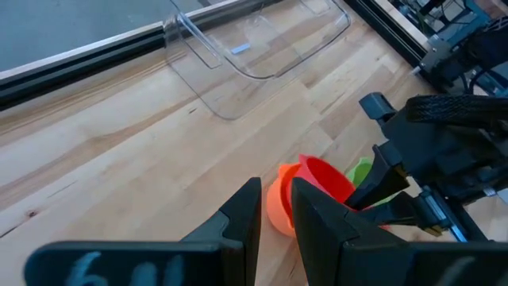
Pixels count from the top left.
Query: How long is a straight line from the fingertips to the orange cup at column 278, row 208?
Result: The gap is 183 mm.
